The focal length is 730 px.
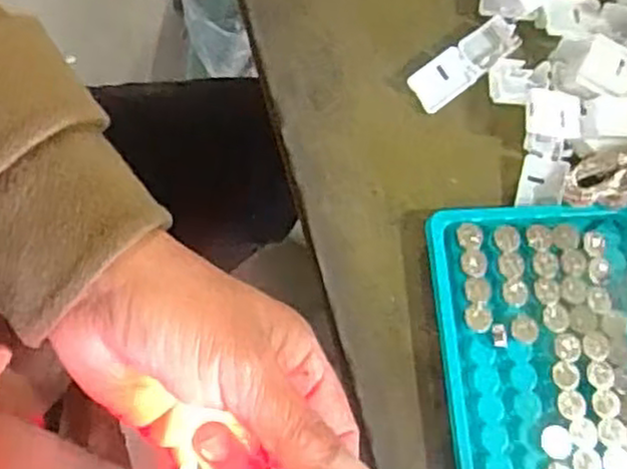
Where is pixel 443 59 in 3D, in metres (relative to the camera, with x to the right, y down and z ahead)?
(0.058, -0.079, 0.332)

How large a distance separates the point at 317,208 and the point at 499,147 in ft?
0.290

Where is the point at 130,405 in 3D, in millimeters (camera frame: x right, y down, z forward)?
(-69, 64, 270)

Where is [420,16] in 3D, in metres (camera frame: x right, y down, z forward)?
(0.051, -0.104, 0.349)

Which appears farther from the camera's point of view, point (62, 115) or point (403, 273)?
point (403, 273)

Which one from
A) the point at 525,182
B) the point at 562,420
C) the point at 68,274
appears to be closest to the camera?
the point at 68,274

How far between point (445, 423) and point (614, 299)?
0.087 m

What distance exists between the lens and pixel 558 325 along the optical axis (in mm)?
310

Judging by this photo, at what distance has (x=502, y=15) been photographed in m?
0.337

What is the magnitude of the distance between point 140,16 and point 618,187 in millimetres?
922

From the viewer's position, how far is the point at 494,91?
13.28 inches

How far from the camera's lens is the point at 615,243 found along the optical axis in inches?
12.91

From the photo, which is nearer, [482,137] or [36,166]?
[36,166]

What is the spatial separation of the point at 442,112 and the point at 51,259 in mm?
188

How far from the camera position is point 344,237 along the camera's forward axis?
32.1cm

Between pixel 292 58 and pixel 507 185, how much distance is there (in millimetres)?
113

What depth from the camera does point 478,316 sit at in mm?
304

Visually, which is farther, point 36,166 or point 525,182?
point 525,182

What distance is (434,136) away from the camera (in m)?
0.335

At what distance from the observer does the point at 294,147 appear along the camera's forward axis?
321 mm

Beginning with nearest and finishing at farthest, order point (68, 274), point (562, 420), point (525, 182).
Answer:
point (68, 274) < point (562, 420) < point (525, 182)

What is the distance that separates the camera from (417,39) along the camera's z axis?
346 mm

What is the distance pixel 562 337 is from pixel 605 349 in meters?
0.018
